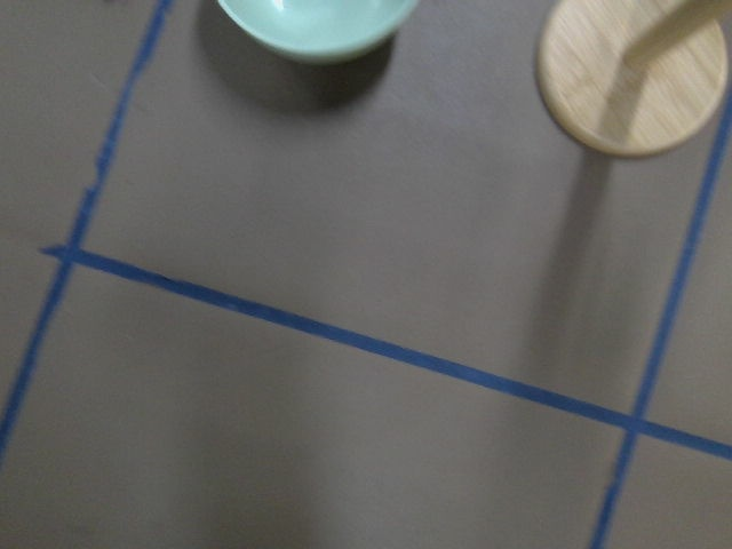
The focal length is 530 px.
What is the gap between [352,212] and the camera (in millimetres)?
358

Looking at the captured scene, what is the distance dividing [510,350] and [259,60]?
26.1 centimetres

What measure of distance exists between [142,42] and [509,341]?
319mm

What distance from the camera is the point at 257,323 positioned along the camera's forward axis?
0.35 meters

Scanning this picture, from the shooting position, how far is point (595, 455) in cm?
36.3

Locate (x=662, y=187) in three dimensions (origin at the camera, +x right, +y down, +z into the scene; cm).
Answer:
(20.7, -6.0, 36.9)

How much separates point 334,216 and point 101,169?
6.18 inches

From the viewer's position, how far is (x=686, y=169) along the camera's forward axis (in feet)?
1.22

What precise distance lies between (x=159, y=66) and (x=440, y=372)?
0.28 meters

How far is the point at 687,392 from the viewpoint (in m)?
0.37

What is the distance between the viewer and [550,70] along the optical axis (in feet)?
1.19

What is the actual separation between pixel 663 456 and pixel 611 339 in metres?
0.09

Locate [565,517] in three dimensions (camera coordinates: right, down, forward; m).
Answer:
(0.135, 0.167, 0.361)

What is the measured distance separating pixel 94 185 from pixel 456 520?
33.0cm

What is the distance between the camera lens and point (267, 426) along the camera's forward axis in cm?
35.2

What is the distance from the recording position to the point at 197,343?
0.35 metres

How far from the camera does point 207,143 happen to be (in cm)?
35.4

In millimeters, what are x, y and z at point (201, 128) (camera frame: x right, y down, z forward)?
(-111, -96, 354)
